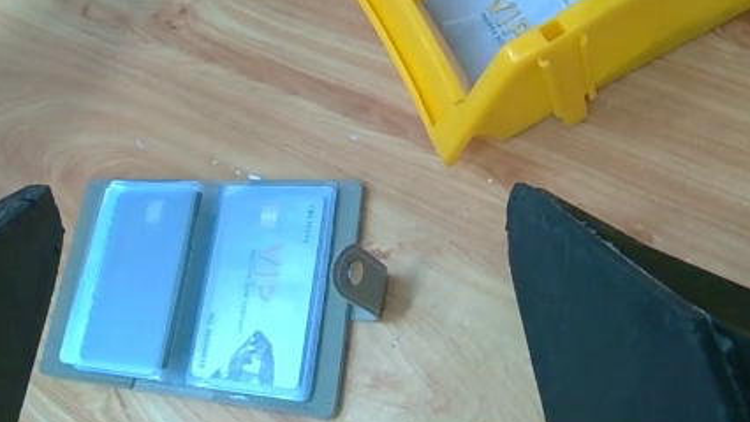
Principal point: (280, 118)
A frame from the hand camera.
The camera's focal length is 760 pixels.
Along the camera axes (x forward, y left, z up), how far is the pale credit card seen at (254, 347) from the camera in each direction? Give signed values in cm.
(33.0, 1.2, -10.0)

